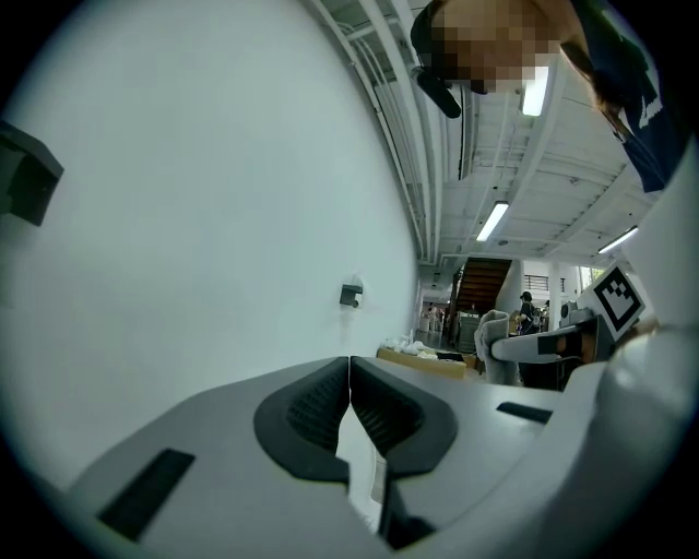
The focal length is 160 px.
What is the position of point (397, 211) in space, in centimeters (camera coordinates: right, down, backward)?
(57.4, -78.7, -185.1)

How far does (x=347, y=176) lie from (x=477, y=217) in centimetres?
273.7

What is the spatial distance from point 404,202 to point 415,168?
58.6 cm

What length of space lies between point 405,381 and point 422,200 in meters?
2.637

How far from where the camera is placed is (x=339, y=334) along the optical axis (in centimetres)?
88.7

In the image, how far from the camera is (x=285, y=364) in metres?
0.552

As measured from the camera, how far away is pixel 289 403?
0.058 meters

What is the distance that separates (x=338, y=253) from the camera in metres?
0.823

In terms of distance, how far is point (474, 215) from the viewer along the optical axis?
2.522m

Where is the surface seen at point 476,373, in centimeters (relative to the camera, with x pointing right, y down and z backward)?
(261.1, 197.7, -259.8)

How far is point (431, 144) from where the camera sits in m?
1.234

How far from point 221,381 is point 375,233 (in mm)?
1248

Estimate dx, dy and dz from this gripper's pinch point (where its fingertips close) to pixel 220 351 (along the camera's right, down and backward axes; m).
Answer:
(-0.344, 0.140, -0.239)

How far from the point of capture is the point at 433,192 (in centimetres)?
194.0

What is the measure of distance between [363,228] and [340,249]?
12.85 inches

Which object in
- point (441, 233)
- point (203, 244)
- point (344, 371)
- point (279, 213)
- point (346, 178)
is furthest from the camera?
point (441, 233)

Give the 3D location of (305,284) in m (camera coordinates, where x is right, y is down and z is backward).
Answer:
(-0.169, 0.028, -0.633)

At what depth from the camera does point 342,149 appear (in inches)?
30.47

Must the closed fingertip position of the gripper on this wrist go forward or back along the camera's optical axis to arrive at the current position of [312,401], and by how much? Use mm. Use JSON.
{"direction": "back", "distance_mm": 38}

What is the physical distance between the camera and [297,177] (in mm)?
539

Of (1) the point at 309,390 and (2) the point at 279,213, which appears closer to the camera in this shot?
(1) the point at 309,390

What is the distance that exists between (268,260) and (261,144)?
363 mm

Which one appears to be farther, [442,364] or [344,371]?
[442,364]

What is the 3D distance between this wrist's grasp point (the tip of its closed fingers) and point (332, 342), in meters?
0.782

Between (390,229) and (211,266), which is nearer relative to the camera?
(211,266)

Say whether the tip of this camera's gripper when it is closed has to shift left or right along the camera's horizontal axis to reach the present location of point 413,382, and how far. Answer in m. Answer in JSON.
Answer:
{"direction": "right", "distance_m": 0.024}

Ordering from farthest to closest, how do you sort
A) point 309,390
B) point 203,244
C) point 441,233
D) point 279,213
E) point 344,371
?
point 441,233
point 279,213
point 203,244
point 344,371
point 309,390
